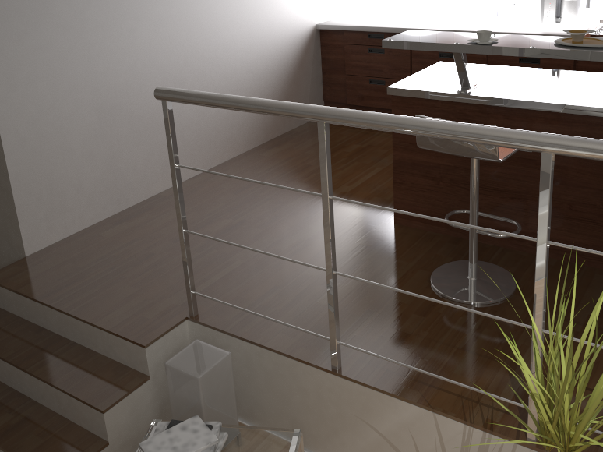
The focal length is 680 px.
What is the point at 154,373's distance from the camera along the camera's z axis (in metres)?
3.03

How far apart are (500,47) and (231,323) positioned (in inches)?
66.6

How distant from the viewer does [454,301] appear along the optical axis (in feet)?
10.2

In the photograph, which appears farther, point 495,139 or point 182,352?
point 182,352

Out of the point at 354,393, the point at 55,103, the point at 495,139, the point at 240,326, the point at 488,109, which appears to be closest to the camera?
the point at 495,139

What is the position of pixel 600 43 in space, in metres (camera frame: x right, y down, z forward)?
(1.27, -0.77, 2.82)

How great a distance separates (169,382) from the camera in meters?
2.81

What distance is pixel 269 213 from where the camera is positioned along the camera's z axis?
4093 mm

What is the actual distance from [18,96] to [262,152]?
6.56 feet

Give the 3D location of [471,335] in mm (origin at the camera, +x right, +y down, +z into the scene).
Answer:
(696, 442, 2863)

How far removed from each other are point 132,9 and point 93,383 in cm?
219

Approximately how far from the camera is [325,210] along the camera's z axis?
2437mm

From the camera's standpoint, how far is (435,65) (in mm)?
3904

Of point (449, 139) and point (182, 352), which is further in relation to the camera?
point (182, 352)

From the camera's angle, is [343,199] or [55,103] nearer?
[343,199]

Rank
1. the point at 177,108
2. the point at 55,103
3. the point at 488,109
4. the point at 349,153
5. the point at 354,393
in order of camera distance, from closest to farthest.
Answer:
the point at 354,393
the point at 488,109
the point at 55,103
the point at 177,108
the point at 349,153

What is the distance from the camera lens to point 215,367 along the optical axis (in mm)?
2753

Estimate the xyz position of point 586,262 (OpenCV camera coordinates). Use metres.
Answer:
(1.36, 0.17, 3.30)

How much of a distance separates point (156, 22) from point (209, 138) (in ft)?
3.08

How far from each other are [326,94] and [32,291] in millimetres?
3218

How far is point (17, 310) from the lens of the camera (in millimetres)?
3499

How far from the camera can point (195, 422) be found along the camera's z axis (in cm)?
244

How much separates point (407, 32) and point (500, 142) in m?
1.64
